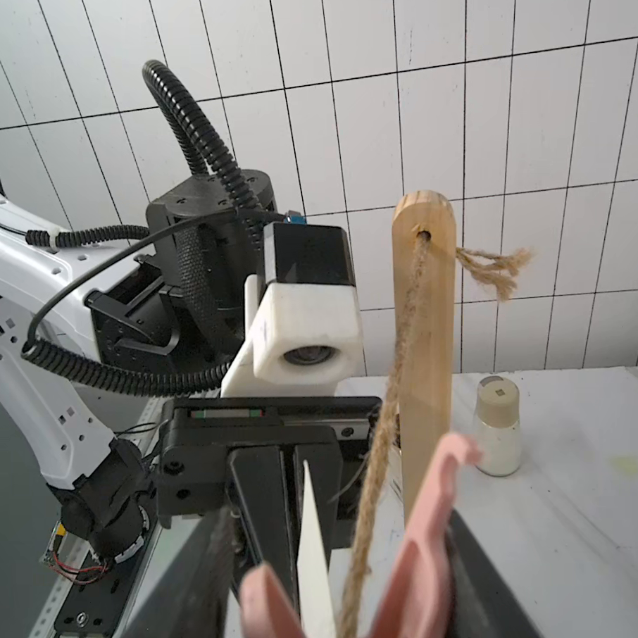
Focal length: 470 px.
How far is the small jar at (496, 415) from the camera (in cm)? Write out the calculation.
True size ~ 12.3 cm
Edge pixels: (495, 375), (499, 475)
Size in pixels = sqrt((499 - 495)**2 + (475 - 375)**2) = 100 px
Depth = focal length * true size / size in pixels = 470 * 12.3 / 100 = 57.8 cm
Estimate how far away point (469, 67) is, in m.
0.574
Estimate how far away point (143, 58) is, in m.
0.593
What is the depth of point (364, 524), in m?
0.183
